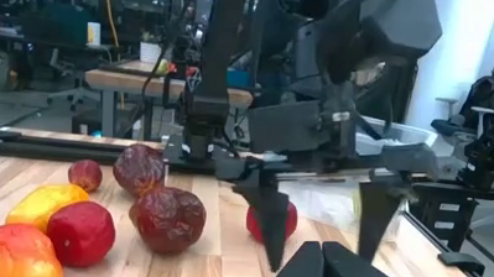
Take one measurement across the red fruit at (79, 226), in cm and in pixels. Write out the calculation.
Real size ≈ 6.5 cm
Opposite edges: (70, 205), (95, 263)
Apparent size = sqrt((95 - 70)^2 + (263 - 205)^2) = 63 px
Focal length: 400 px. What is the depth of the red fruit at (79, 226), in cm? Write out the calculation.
Depth = focal length * real size / apparent size = 400 * 6.5 / 63 = 41.3 cm
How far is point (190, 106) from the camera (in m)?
0.689
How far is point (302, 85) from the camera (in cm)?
32.9
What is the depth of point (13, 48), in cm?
416.6
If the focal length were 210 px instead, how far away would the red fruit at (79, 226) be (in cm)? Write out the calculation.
Depth = focal length * real size / apparent size = 210 * 6.5 / 63 = 21.7 cm
